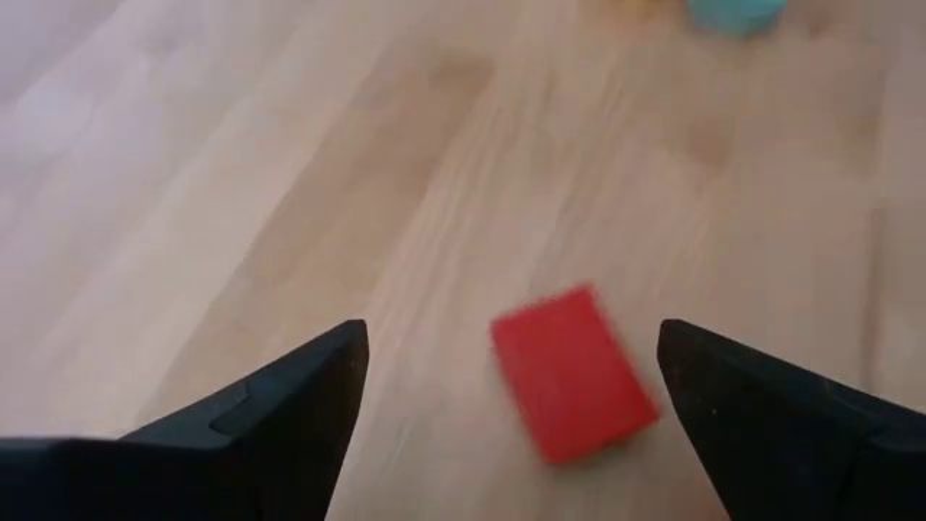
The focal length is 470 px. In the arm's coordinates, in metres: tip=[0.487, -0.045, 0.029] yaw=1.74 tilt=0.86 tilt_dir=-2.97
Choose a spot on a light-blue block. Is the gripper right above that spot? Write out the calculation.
Light-blue block: at (741, 20)
Where the gripper would land: (507, 360)
Offset right in the picture: about 0.098 m
Offset up in the picture: about 0.135 m
Picture right, in the arm's axes = (cos(yaw), sin(yaw)) = (cos(1.74), sin(1.74)) = (-0.168, 0.986)
Picture up, in the arm's axes = (-sin(yaw), cos(yaw)) = (-0.986, -0.168)
Move = offset right * picture right + offset up * picture up = 0.098 * (-0.168, 0.986) + 0.135 * (-0.986, -0.168) = (-0.150, 0.074) m
Target = tip + move = (0.487, -0.045) + (-0.150, 0.074) = (0.337, 0.029) m
Length of the move = sqrt((-0.150)^2 + 0.074^2) = 0.167 m
Lined up (within 0.02 m)? 0.167 >= 0.02, so no
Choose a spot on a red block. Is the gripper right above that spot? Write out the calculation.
Red block: at (586, 407)
Where the gripper would land: (507, 360)
Offset right in the picture: about 0.018 m
Offset up in the picture: about -0.012 m
Picture right, in the arm's axes = (cos(yaw), sin(yaw)) = (cos(1.74), sin(1.74)) = (-0.168, 0.986)
Picture up, in the arm's axes = (-sin(yaw), cos(yaw)) = (-0.986, -0.168)
Move = offset right * picture right + offset up * picture up = 0.018 * (-0.168, 0.986) + (-0.012) * (-0.986, -0.168) = (0.009, 0.020) m
Target = tip + move = (0.487, -0.045) + (0.009, 0.020) = (0.496, -0.025) m
Length of the move = sqrt(0.009^2 + 0.020^2) = 0.022 m
Lined up (within 0.02 m)? 0.022 >= 0.02, so no
